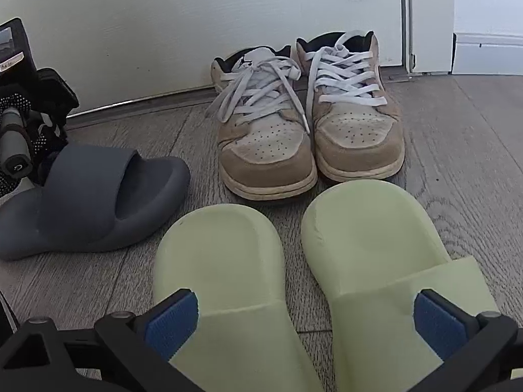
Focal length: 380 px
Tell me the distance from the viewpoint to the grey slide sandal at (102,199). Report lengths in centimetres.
30.7 cm
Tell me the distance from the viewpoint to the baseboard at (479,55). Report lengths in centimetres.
50.6 cm
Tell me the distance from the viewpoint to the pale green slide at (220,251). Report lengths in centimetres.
27.2 cm
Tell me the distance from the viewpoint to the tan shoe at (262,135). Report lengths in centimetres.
35.2 cm
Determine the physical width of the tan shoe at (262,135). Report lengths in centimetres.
9.0 cm
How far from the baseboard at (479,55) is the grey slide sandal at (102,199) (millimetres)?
539 mm
